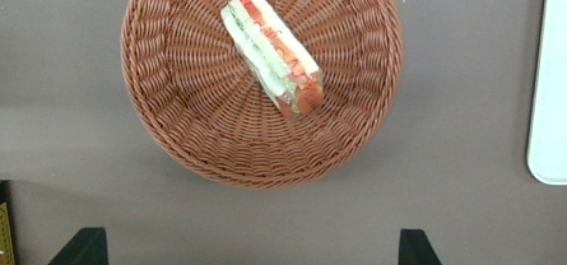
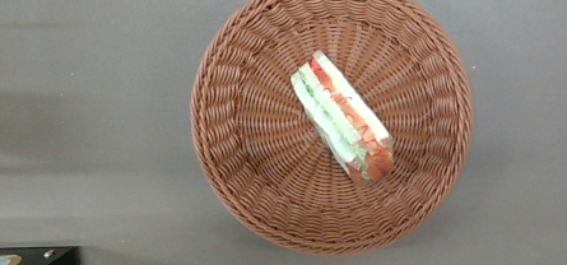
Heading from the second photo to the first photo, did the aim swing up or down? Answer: Down
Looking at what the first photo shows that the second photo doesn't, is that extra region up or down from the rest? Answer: Down
